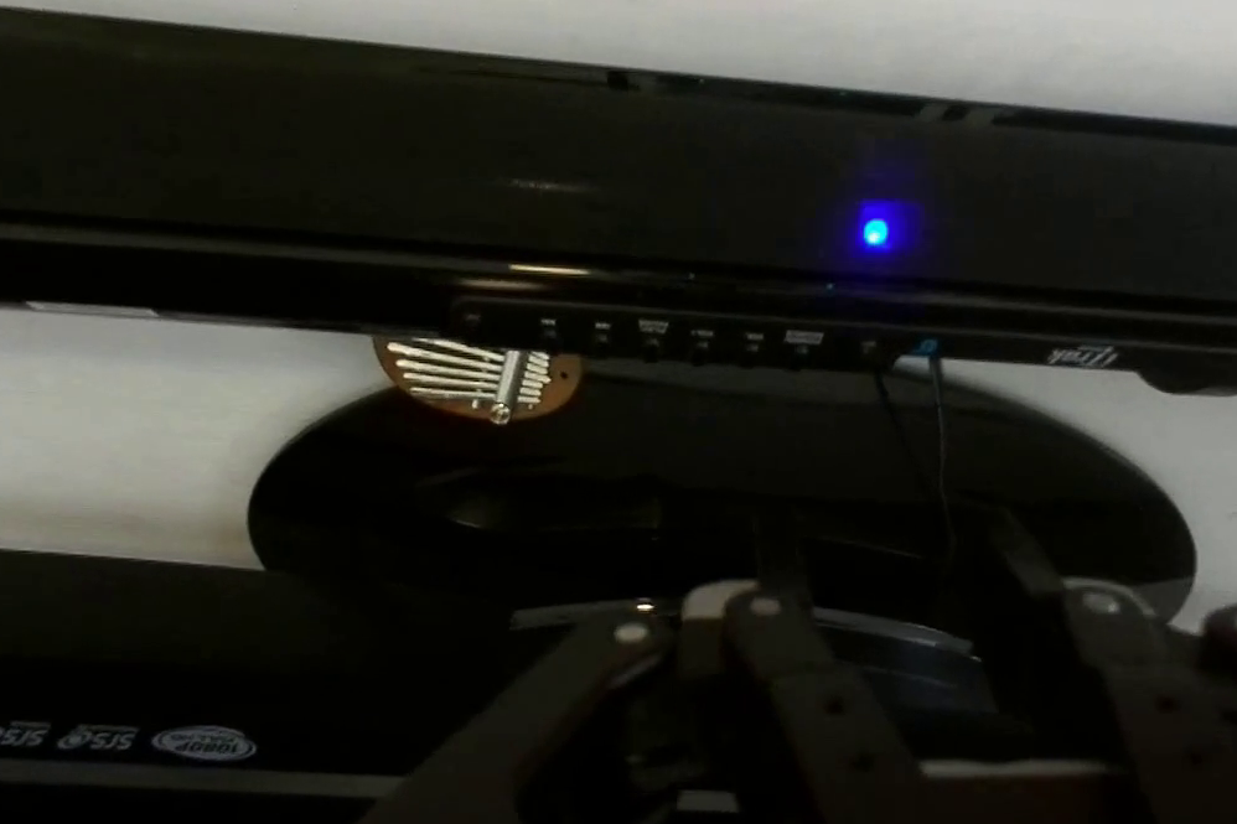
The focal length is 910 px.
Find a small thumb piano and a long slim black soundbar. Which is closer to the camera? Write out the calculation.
Small thumb piano: at (481, 377), depth ~ 29.9 cm
Long slim black soundbar: at (356, 161), depth ~ 22.2 cm
Depths: 22.2 < 29.9
Closer to the camera: long slim black soundbar
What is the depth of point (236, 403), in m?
0.341
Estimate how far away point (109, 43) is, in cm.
22.5
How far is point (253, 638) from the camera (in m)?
0.313
